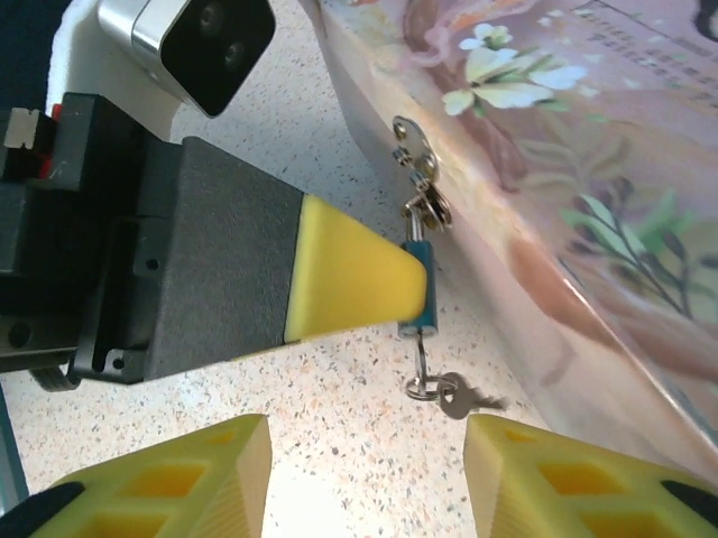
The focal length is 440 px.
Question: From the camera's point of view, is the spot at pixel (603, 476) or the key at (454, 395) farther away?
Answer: the key at (454, 395)

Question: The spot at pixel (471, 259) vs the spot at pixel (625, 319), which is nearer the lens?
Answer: the spot at pixel (625, 319)

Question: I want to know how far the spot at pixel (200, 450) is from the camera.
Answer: 2.9 inches

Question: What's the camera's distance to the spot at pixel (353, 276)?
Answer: 4.2 inches

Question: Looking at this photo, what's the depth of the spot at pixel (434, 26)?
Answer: 4.8 inches

